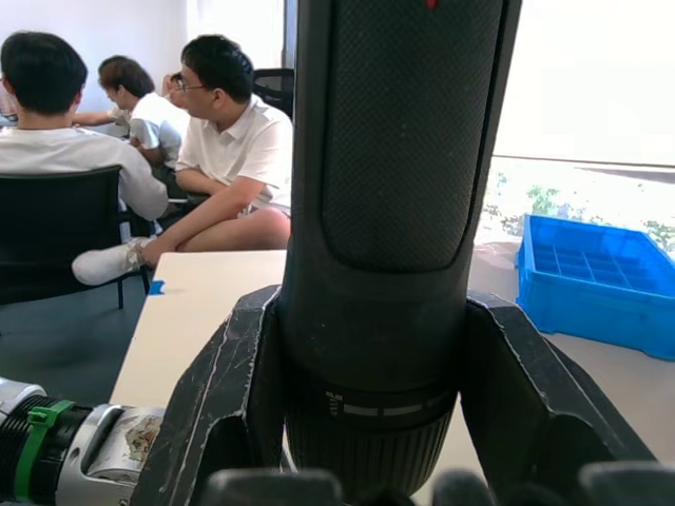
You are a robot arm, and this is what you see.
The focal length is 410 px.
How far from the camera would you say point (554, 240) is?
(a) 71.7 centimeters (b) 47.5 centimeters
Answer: a
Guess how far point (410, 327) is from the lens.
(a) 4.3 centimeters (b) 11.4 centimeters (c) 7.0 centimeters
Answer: c
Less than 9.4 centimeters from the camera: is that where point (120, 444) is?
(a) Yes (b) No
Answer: b
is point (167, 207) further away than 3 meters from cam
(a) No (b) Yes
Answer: a
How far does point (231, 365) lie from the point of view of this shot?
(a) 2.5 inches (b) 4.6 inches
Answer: a
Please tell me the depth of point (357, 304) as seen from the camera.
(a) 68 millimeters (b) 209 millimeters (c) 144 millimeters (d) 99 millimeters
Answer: a
